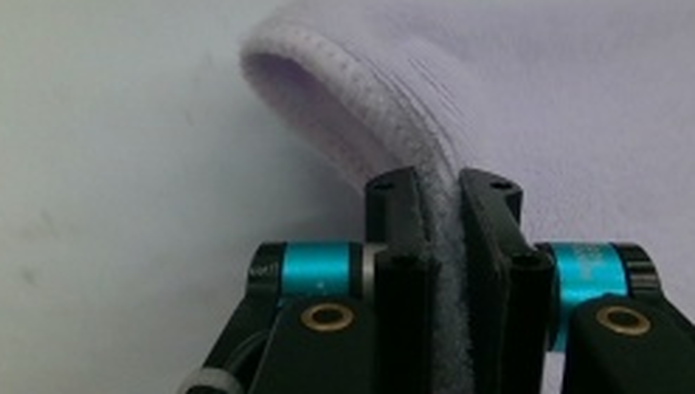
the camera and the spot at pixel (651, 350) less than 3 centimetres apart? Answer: no
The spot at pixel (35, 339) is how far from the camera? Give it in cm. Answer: around 11.0 centimetres
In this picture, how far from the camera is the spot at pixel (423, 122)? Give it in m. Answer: around 0.118 metres
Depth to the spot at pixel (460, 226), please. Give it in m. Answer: around 0.099 metres
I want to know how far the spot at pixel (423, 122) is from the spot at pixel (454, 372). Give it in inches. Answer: around 2.0 inches
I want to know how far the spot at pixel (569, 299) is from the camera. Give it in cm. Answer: around 7.7 centimetres
